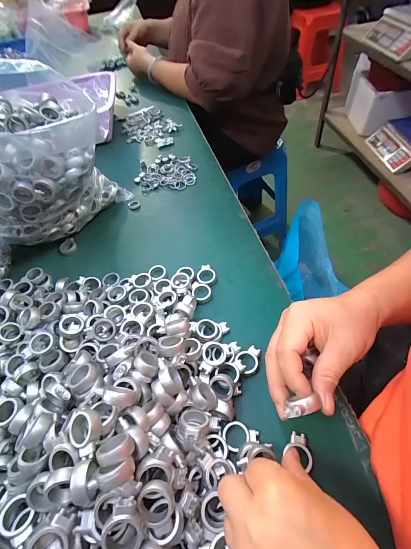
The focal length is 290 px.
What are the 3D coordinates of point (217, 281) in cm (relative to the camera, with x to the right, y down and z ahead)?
(1.7, 1.0, 40.0)

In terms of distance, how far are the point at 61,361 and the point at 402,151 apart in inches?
53.52

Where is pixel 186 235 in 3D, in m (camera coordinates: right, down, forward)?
(-0.032, -0.066, 0.480)

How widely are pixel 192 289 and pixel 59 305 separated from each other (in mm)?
172

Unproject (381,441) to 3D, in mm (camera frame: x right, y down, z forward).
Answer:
(152, 145, 248)

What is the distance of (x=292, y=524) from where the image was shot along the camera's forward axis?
16.1 cm

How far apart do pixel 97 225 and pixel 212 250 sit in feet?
0.701

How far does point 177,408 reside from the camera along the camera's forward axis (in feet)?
0.865

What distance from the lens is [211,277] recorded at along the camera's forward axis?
0.401m

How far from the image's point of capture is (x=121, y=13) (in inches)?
55.41

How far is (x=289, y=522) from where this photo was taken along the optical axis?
16.2 cm

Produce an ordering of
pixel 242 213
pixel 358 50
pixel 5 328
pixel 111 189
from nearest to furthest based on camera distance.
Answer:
pixel 5 328 → pixel 242 213 → pixel 111 189 → pixel 358 50

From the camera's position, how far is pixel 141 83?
857 millimetres

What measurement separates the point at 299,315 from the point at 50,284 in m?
0.361

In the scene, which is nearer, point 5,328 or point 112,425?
point 112,425

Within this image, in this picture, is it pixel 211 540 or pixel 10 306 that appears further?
pixel 10 306

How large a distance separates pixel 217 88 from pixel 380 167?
3.100ft

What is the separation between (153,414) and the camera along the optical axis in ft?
0.816

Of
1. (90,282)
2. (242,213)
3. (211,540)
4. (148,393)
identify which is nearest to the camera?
(211,540)

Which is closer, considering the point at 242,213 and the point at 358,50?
the point at 242,213

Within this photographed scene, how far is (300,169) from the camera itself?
1334 millimetres

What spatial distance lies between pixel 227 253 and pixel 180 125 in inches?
16.12

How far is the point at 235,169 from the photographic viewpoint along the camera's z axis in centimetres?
98.9
